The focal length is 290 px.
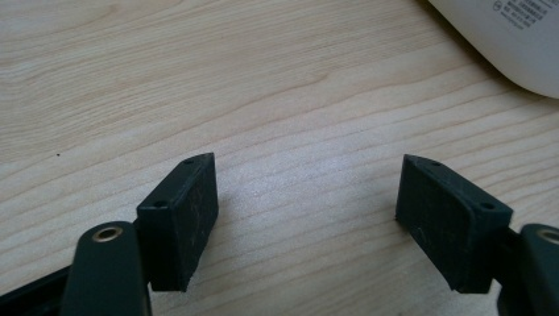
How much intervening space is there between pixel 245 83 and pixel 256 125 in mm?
25

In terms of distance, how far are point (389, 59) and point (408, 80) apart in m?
0.02

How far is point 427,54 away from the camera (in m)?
0.15

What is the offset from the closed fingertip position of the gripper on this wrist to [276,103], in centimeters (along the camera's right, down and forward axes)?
(-1.1, -3.3, 1.7)

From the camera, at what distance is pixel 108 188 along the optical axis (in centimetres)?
10.9

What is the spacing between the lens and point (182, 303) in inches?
3.54

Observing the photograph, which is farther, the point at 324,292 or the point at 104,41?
the point at 104,41

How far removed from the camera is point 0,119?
0.12 m

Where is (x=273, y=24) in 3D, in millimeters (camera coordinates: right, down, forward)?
(-3, -75, 158)

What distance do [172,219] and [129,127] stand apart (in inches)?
3.07

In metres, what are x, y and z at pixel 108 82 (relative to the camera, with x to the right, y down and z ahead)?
(-0.082, -0.037, 0.136)

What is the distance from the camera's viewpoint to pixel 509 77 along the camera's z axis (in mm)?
126

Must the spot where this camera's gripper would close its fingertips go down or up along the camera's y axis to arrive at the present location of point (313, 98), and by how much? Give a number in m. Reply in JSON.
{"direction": "up", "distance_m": 0.035}

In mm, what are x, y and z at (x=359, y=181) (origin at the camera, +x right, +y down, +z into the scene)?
(31, 9, 111)

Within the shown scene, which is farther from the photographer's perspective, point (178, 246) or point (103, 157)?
point (103, 157)

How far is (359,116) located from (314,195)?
0.04 metres

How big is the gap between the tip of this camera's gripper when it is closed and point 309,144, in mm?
15

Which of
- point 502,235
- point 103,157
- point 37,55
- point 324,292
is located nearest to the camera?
point 502,235

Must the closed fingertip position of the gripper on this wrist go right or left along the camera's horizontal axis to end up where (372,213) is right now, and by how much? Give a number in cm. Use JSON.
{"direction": "right", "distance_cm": 2.4}

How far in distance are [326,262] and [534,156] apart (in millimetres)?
98

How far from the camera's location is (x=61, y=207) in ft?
0.35

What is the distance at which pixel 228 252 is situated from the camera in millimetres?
98

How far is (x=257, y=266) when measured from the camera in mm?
95

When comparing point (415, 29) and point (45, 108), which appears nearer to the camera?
point (45, 108)

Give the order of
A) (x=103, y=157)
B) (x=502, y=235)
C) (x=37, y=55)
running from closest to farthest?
(x=502, y=235)
(x=103, y=157)
(x=37, y=55)

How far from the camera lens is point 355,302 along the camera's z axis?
90 millimetres

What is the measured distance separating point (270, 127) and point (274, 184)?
27 mm
